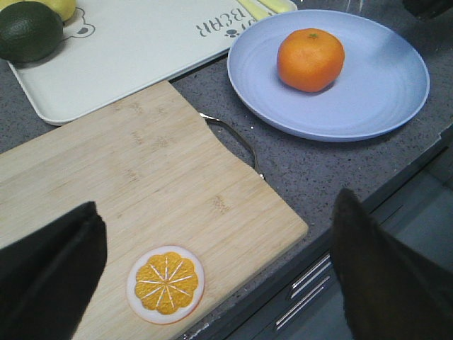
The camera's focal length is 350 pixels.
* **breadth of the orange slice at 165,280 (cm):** 6
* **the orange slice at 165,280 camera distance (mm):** 264
